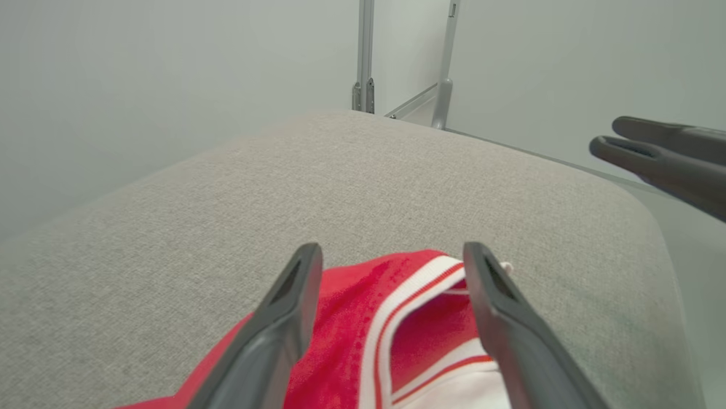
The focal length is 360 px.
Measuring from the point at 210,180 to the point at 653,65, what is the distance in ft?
2.98

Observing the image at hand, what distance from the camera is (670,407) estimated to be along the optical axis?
176 millimetres

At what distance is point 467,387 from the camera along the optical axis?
0.526ft

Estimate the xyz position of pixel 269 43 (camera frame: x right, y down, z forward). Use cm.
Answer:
(-19.9, -34.5, 81.2)

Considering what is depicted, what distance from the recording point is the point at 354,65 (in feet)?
3.57

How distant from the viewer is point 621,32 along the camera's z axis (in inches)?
28.77

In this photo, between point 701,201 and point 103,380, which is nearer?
point 701,201

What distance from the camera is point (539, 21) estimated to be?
31.84 inches

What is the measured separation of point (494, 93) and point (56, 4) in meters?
0.88

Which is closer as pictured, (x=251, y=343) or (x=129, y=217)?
(x=251, y=343)

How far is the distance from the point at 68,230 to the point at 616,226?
45.8 cm

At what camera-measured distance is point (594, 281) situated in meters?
0.26

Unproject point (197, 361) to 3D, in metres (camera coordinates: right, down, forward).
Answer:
(-0.082, 0.078, 0.180)

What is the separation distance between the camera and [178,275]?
0.756ft

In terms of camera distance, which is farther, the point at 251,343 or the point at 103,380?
the point at 103,380

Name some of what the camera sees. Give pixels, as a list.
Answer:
- striped hem [372, 358]

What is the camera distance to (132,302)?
0.21 metres

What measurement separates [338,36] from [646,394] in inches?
39.54
